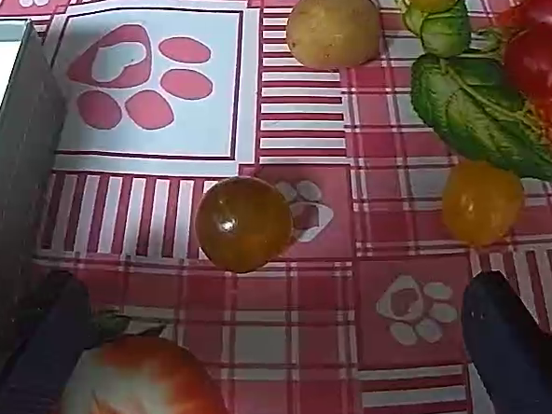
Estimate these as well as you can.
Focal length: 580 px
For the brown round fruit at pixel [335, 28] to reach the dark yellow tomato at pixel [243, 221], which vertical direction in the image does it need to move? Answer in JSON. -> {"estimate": "down"}
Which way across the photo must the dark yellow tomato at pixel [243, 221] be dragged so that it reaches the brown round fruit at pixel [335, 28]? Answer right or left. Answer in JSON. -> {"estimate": "right"}
